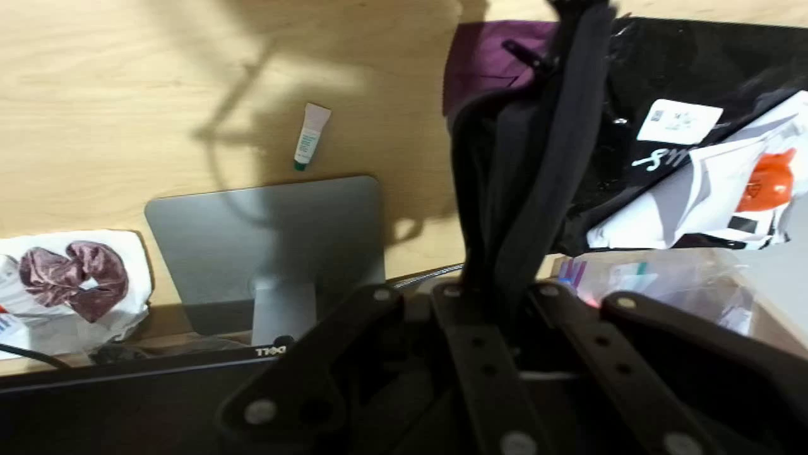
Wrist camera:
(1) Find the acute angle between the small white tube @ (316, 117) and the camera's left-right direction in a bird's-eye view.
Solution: ~70°
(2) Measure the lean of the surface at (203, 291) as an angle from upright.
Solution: ~89°
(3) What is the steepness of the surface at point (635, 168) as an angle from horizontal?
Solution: ~8°
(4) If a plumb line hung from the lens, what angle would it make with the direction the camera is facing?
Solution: ~37°
